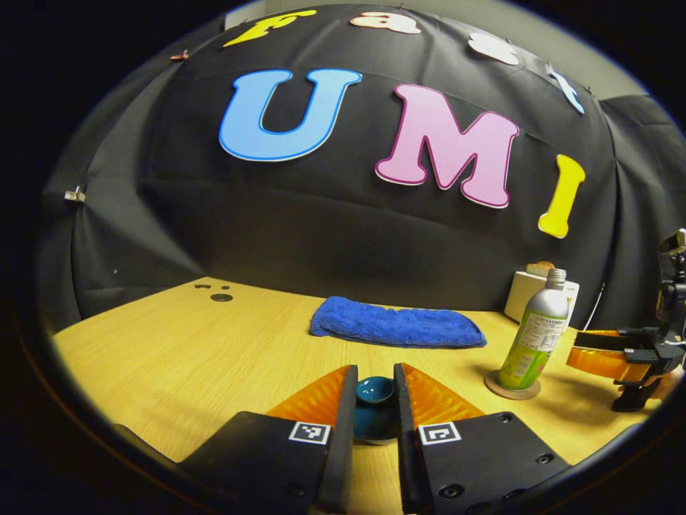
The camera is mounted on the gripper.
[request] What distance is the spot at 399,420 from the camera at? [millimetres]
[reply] Somewhere near 73 mm.
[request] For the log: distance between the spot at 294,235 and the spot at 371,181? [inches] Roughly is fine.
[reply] About 9 in apart.
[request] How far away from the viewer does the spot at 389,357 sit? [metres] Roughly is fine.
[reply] Estimated at 0.31 m.
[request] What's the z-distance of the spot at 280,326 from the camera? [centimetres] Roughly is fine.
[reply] 39 cm from the camera.
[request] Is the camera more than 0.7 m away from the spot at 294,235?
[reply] no
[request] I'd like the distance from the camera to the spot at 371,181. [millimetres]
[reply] About 481 mm.
